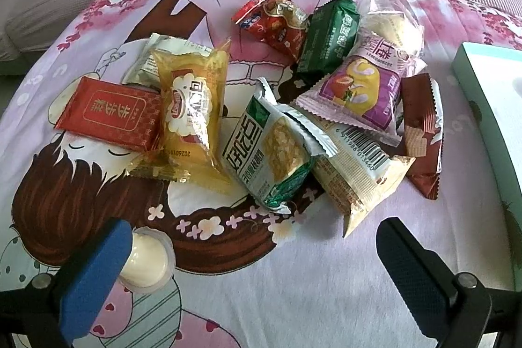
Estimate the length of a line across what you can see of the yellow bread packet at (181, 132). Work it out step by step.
Real size ~ 9.1 cm
Edge pixels: (180, 54), (182, 181)
Size in the image = sqrt((182 - 180)**2 + (181 - 54)**2) = 127 px
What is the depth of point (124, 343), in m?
0.143
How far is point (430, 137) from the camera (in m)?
0.153
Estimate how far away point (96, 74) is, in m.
0.266
